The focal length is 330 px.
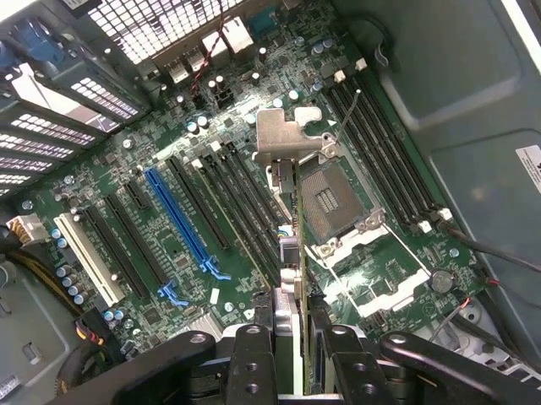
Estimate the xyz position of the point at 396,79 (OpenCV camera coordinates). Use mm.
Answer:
(104, -103, 269)

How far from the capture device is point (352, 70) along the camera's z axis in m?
0.268

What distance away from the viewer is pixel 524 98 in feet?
0.547

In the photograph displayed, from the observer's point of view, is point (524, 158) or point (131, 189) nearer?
point (524, 158)

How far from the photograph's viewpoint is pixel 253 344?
0.326 ft

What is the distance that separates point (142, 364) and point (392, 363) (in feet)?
0.238

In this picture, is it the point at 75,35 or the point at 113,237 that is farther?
the point at 113,237

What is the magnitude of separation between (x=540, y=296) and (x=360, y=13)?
0.252 metres

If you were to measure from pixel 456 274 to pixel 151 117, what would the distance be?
0.969 feet

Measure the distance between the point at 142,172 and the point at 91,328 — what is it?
0.132m

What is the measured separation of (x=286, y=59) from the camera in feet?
0.925

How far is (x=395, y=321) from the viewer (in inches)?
11.56

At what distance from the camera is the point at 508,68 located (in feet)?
0.539

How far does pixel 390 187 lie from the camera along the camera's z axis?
11.37 inches

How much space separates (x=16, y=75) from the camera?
17.2 centimetres

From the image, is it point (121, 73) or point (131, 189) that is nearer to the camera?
point (121, 73)

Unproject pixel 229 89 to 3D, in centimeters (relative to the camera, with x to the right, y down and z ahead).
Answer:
(-3.3, -9.5, 27.1)

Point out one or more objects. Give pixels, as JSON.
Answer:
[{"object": "gpu", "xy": [295, 254]}]
